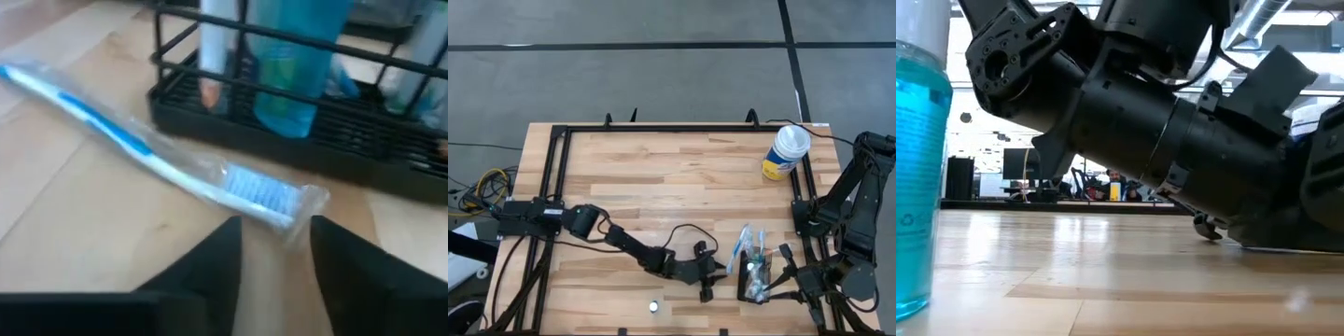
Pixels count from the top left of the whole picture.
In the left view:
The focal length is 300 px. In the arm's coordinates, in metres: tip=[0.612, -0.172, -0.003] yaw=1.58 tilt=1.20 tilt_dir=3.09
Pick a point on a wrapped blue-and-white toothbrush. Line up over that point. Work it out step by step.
Wrapped blue-and-white toothbrush: at (151, 154)
Going straight down, the gripper lands at: (279, 223)
Gap right in the picture ≈ -0.052 m
Gap up in the picture ≈ 0.025 m
Picture right, in the arm's axes = (cos(yaw), sin(yaw)) = (cos(1.58), sin(1.58)) = (-0.009, 1.000)
Picture up, in the arm's axes = (-sin(yaw), cos(yaw)) = (-1.000, -0.009)
Move = gap right * picture right + gap up * picture up = -0.052 * (-0.009, 1.000) + 0.025 * (-1.000, -0.009) = (-0.025, -0.052) m
Target = tip + move = (0.612, -0.172) + (-0.025, -0.052) = (0.587, -0.224) m
Distance to move = sqrt((-0.025)^2 + (-0.052)^2) = 0.058 m
Lined up before the move (within 0.02 m)? 0.058 >= 0.02, so no
